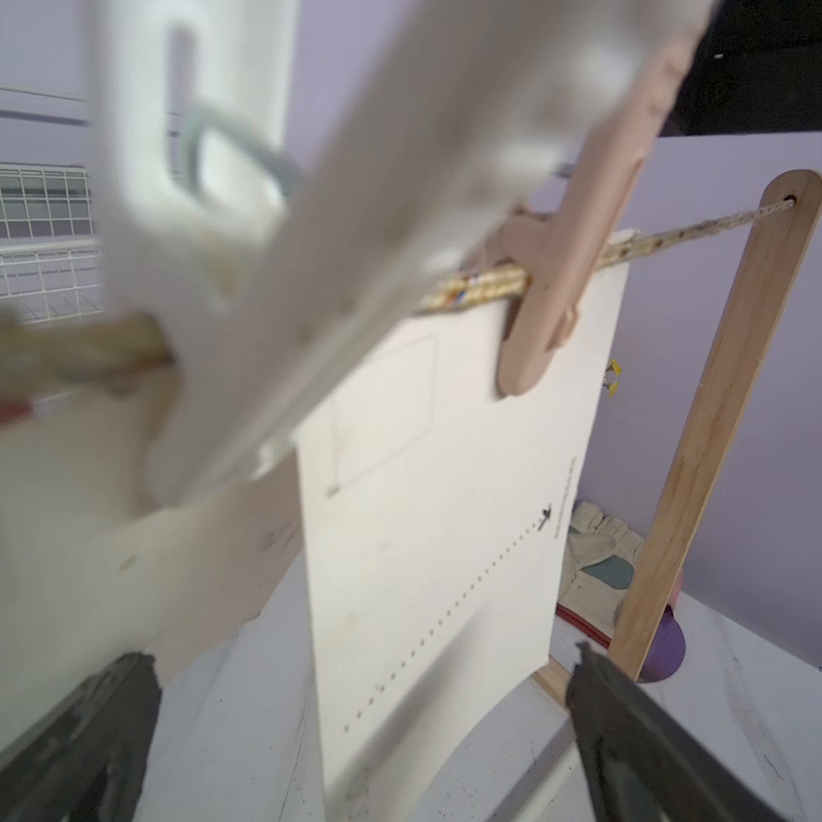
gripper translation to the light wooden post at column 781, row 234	right by 23 centimeters; up by 5 centimeters; forward by 22 centimeters
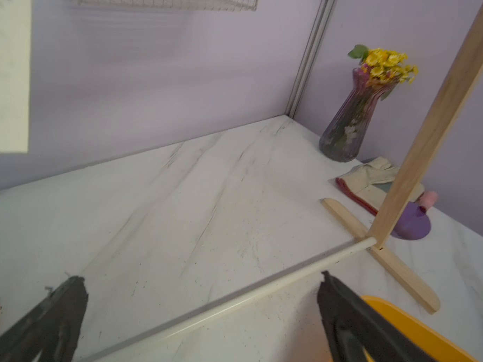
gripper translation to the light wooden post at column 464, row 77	right by 30 centimeters; up by 4 centimeters; forward by 22 centimeters
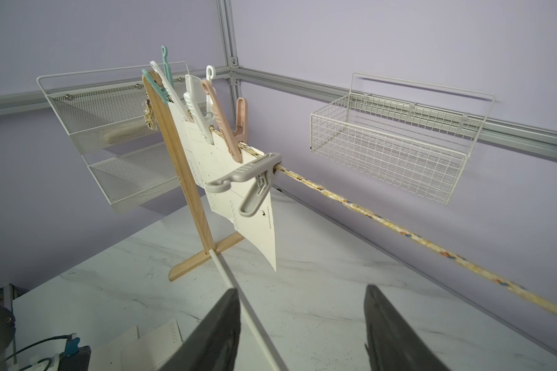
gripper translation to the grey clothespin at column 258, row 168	left by 3 centimeters; up by 2 centimeters; forward by 7 centimeters
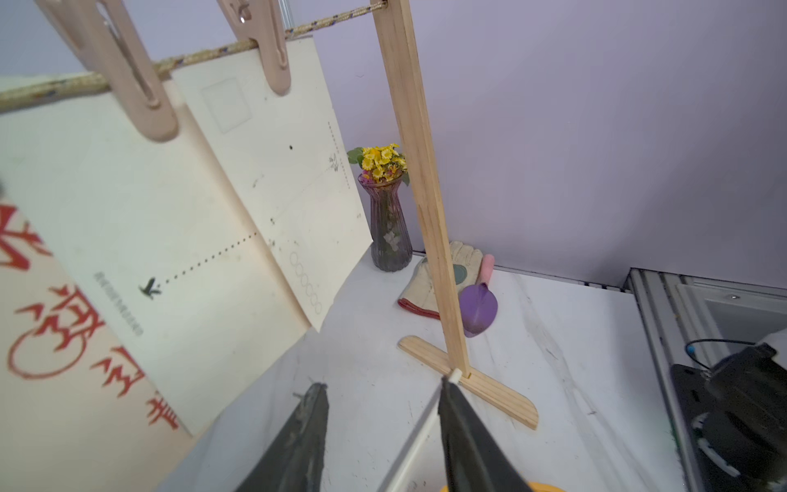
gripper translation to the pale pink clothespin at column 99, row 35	left by 9 centimeters; up by 10 centimeters; forward by 4 centimeters
